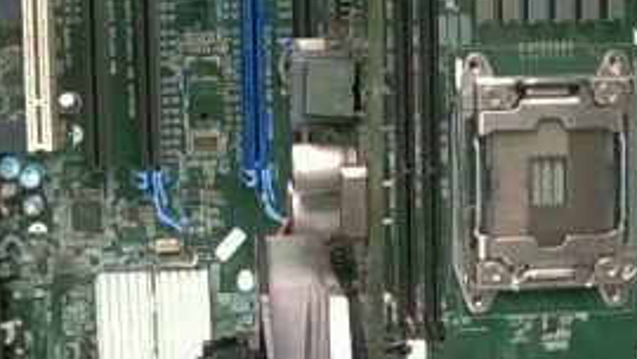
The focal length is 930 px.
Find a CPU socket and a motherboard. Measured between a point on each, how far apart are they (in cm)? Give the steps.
CPU socket: at (546, 147), depth: about 36.6 cm
Motherboard: at (168, 24), depth: about 36.0 cm
Difference across the image: about 15.5 cm
Depth difference = 36.6 - 36.0 = 0.6 cm
Distance = sqrt(difference across the image^2 + depth difference^2) = sqrt(15.5^2 + 0.6^2) = 15.5 cm
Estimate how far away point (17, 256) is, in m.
0.362
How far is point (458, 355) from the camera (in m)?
0.371
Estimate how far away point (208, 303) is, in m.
0.364
